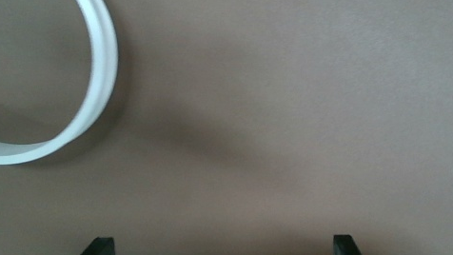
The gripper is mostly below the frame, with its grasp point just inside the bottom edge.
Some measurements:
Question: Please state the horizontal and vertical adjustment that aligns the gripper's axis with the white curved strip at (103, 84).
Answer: left: 3.5 inches / up: 2.7 inches

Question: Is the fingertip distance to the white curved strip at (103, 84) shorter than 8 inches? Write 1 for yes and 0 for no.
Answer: 1

